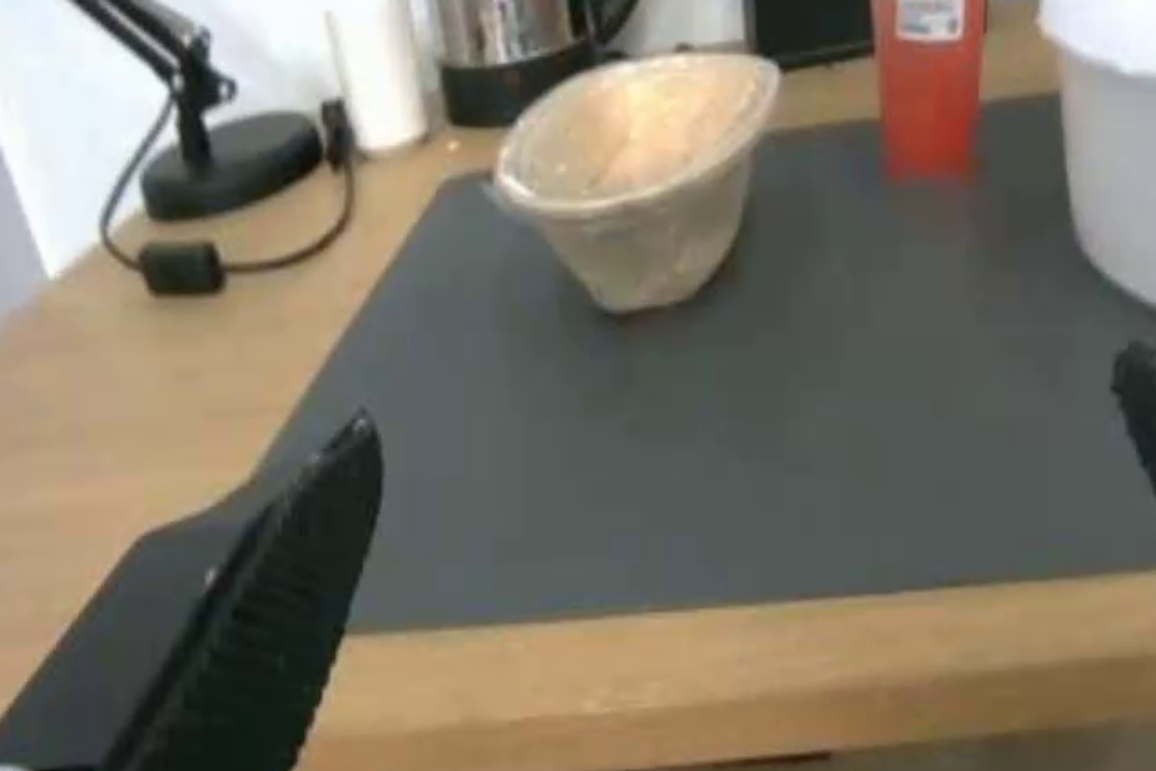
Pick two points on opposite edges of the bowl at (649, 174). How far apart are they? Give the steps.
Real span ≈ 13.3 cm
Endpoints: (509, 133), (744, 202)
Span in the image = √((744 − 509)² + (202 − 133)²) = 245 px
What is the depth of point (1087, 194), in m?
0.42
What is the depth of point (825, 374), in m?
0.40
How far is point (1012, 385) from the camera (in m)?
0.37
